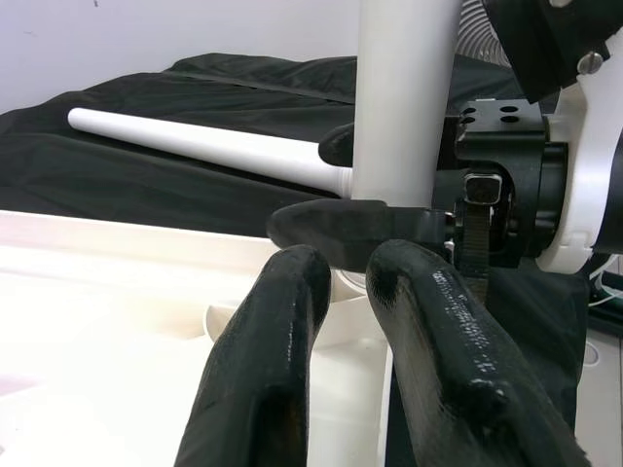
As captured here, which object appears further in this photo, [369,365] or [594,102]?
[369,365]

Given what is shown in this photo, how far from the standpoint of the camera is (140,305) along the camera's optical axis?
0.720ft

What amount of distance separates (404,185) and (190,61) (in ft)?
2.012

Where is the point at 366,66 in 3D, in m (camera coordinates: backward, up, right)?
(-0.147, 0.063, 0.019)

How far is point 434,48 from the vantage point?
0.452ft

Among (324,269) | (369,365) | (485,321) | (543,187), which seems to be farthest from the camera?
(369,365)

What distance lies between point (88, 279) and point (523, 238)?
9.19 inches

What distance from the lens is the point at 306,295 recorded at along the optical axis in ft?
0.241

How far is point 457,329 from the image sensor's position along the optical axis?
62mm

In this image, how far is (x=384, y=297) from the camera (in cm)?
8.6

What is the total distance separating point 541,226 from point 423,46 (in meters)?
0.073

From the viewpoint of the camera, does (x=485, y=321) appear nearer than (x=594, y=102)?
Yes

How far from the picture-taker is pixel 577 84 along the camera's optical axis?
10.5cm

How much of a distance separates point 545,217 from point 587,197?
0.013 metres

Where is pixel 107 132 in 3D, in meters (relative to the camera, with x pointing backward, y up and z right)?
(-0.418, 0.110, -0.225)

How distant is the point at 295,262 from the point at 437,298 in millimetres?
30

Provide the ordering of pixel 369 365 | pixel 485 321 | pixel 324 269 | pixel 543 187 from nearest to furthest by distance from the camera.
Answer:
pixel 485 321 < pixel 324 269 < pixel 543 187 < pixel 369 365

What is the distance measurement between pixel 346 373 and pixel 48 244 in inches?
8.19

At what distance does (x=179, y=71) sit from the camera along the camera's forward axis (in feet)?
2.075

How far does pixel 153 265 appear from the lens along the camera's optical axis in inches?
9.13

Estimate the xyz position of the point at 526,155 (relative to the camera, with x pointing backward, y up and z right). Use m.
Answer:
(-0.123, 0.025, 0.066)

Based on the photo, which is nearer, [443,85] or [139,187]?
[443,85]

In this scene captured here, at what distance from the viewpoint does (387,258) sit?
8.6cm
